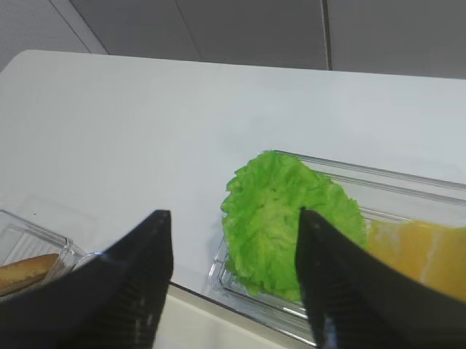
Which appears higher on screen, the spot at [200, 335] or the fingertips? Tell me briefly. In the frame, the fingertips appear higher than the spot at [200, 335].
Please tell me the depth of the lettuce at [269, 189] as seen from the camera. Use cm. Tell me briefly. Roughly 30.7 cm.
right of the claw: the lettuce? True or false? True
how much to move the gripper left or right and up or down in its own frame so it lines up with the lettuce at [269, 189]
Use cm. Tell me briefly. Shift 3.1 cm right and 6.0 cm down.
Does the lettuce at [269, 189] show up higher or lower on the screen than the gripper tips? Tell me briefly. The lettuce at [269, 189] is higher in the image.
